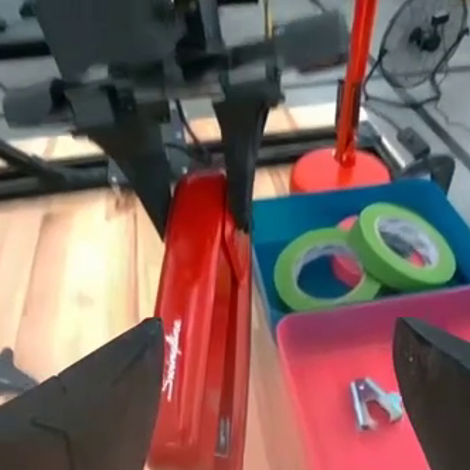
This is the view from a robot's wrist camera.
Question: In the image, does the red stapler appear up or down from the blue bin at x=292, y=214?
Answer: Down.

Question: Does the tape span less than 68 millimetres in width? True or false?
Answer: False.

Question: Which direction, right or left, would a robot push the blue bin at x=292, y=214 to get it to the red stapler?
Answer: Left.

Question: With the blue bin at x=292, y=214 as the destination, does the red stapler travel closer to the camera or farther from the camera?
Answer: Farther.

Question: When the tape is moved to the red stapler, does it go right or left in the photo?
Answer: Left.

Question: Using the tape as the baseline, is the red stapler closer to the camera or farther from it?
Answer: Closer.

